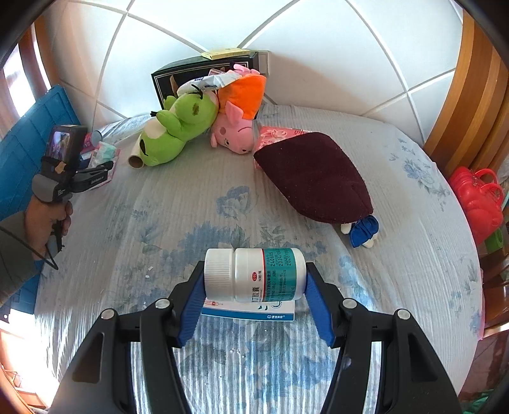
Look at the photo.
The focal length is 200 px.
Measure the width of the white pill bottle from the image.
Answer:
0.032m
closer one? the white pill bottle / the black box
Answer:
the white pill bottle
